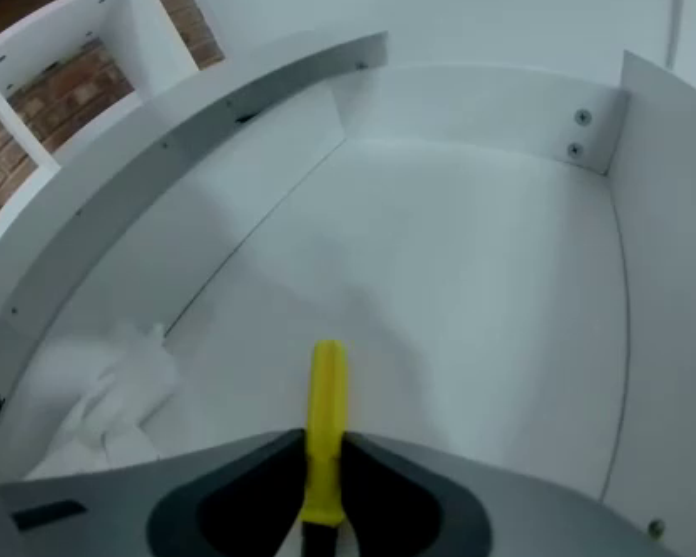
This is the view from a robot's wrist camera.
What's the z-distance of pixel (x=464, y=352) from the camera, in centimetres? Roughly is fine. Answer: Approx. 11 centimetres
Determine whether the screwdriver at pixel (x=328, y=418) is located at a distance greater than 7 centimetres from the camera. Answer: Yes
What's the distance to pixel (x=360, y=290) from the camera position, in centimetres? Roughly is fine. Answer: Approx. 15 centimetres
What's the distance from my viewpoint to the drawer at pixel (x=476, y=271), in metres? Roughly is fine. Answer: Approx. 0.14 metres
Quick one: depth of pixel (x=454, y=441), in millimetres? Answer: Approx. 90 millimetres
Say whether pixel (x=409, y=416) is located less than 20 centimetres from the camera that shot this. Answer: Yes
